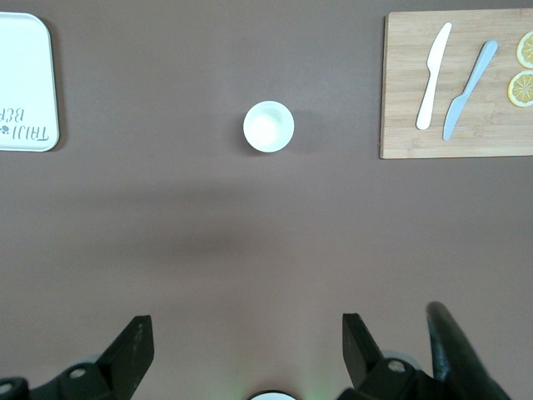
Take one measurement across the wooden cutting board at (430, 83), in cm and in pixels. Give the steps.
Actual size ~ 21.4 cm
Edges: (383, 83), (508, 83)
Size in the image = 508 - 383 = 125 px
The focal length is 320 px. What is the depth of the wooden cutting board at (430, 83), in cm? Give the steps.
Distance from the camera = focal length * actual size / size in the image = 320 * 21.4 / 125 = 54.8 cm
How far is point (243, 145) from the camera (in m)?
0.573
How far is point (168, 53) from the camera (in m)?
0.542
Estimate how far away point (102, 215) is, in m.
0.592
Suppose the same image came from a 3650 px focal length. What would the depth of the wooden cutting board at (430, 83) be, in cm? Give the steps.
Distance from the camera = focal length * actual size / size in the image = 3650 * 21.4 / 125 = 624.9 cm
